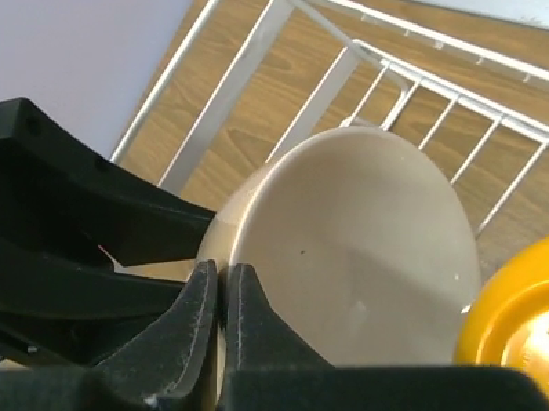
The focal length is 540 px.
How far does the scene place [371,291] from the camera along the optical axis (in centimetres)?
19.4

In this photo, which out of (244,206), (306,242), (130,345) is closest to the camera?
(130,345)

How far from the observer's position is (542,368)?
0.369ft

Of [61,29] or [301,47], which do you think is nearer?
[301,47]

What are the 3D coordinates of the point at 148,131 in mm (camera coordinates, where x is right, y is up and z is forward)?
(-146, 85, 618)

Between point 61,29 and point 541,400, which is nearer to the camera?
point 541,400

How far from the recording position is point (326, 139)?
0.17 m

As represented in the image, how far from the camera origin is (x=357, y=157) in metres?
0.18

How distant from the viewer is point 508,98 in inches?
11.29

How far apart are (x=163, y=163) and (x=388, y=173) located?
41.2cm

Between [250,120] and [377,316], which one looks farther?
[250,120]

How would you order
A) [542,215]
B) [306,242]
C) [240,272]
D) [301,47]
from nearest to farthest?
[240,272], [306,242], [542,215], [301,47]

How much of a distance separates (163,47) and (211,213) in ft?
1.74

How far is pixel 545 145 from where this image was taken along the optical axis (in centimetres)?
25.6

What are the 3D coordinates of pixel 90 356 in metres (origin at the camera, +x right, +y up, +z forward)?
(-0.070, -0.058, 0.203)

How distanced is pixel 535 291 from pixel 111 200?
15.2 centimetres

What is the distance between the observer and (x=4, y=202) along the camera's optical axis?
187 mm

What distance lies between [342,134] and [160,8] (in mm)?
584

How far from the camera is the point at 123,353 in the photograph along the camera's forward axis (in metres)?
0.09

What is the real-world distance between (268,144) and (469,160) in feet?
0.60

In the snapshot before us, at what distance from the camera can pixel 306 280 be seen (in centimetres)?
18.3

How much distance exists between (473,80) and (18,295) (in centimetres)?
25.8

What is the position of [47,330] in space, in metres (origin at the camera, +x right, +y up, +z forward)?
(-0.081, -0.044, 0.189)
